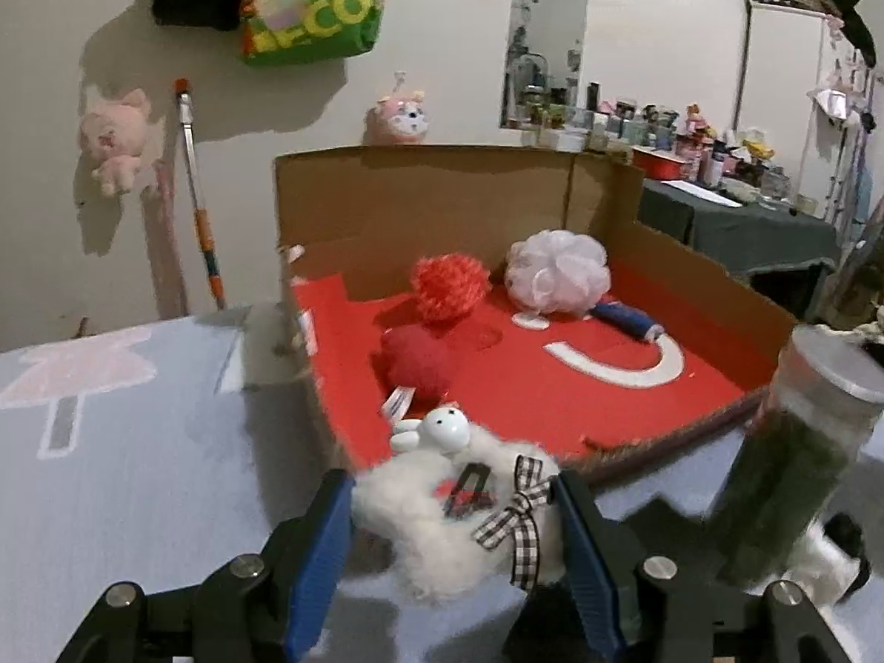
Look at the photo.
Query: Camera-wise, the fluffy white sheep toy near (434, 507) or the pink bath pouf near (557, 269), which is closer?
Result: fluffy white sheep toy
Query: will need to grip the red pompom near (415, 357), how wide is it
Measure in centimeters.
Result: 5
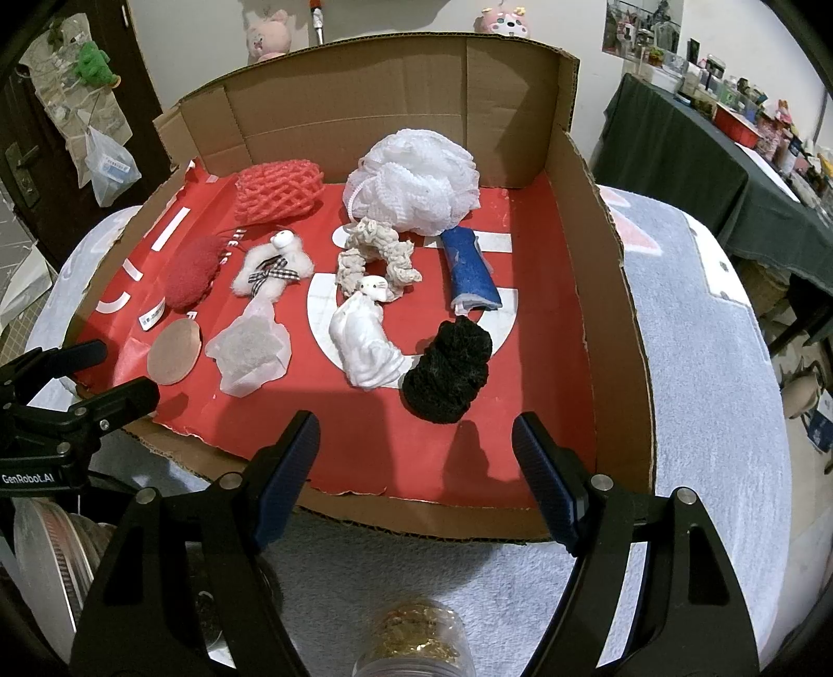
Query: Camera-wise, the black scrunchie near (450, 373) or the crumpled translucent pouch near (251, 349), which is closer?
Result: black scrunchie
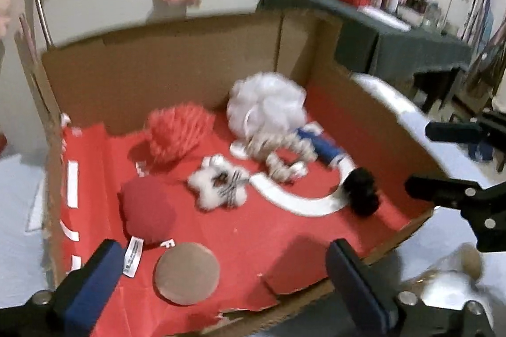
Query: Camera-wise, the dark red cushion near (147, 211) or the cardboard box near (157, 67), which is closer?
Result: dark red cushion
